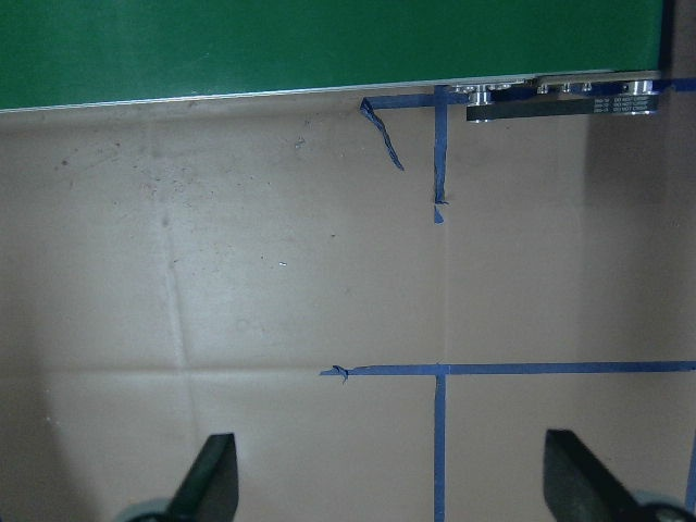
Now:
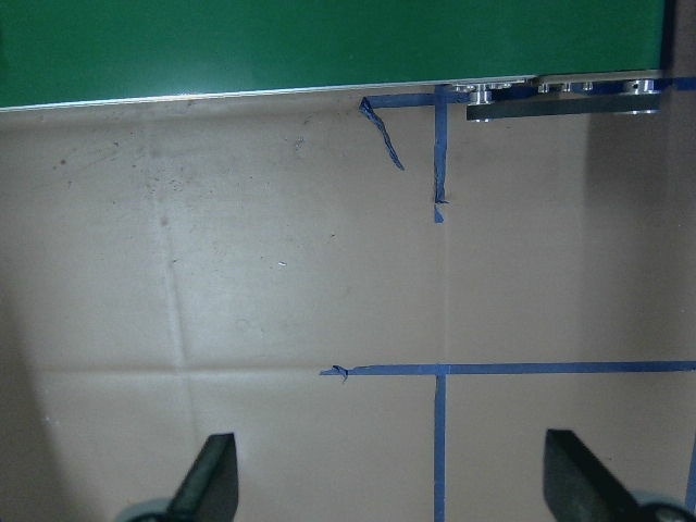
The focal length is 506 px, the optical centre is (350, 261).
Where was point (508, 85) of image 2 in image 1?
[507, 86]
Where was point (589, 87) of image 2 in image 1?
[588, 88]
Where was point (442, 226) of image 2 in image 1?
[441, 227]
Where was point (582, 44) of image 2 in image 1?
[581, 44]
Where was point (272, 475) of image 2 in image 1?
[272, 476]
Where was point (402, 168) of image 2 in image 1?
[402, 168]
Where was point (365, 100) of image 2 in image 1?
[366, 101]
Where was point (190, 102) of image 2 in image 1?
[191, 103]
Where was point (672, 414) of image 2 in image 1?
[672, 415]
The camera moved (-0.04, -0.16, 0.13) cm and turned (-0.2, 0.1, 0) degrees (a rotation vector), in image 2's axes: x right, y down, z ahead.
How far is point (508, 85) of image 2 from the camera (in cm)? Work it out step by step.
Same point in image 1: (507, 86)
Lens distortion: small
With the camera's turn undone = (507, 86) rotated by (0.2, -0.1, 0) degrees = (506, 84)
Parallax in x = 506 - 508 = -2 px, too small to triangulate
Depth ~ 33.9 cm
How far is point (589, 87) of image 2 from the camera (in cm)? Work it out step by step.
Same point in image 1: (588, 88)
Lens distortion: small
With the camera's turn undone = (588, 88) rotated by (0.2, -0.1, 0) degrees = (587, 86)
Parallax in x = 587 - 589 = -2 px, too small to triangulate
Depth ~ 33.5 cm
